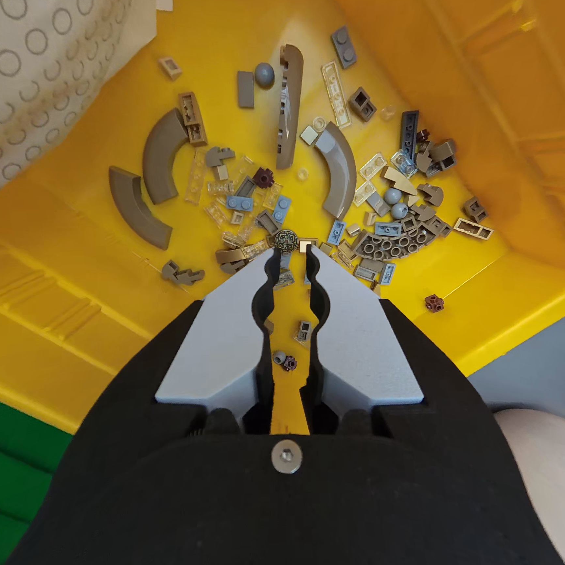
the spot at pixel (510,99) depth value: 9.2 centimeters
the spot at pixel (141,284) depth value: 17.1 centimeters
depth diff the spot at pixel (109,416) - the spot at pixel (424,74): -5.1 centimeters
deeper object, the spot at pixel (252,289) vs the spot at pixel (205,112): the spot at pixel (205,112)
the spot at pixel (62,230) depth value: 15.5 centimeters
